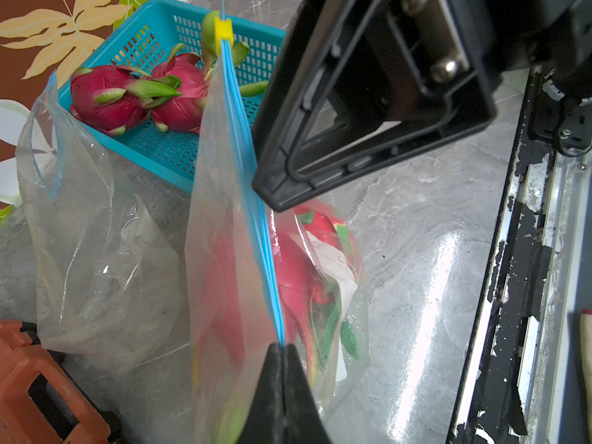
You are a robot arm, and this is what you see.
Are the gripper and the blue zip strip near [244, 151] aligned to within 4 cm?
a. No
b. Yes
a.
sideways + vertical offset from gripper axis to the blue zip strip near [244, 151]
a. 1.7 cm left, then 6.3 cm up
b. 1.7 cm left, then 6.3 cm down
a.
